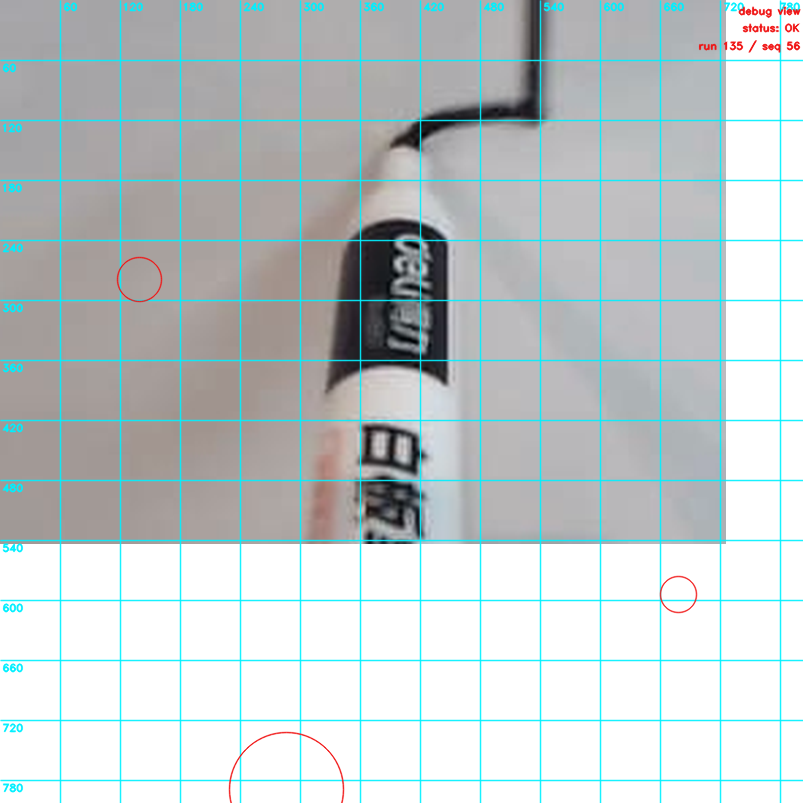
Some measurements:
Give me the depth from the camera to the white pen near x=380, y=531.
~0.114 metres
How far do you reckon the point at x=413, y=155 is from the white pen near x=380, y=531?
~0.072 metres
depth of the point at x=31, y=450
~0.249 metres
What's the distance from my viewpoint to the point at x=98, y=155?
~0.205 metres
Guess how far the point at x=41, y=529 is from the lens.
~0.261 metres
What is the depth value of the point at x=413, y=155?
~0.173 metres
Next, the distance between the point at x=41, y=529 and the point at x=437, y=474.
~0.160 metres
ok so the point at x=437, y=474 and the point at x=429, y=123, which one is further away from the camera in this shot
the point at x=429, y=123
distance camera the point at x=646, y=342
~0.174 metres
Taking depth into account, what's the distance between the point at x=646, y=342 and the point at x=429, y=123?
~0.044 metres
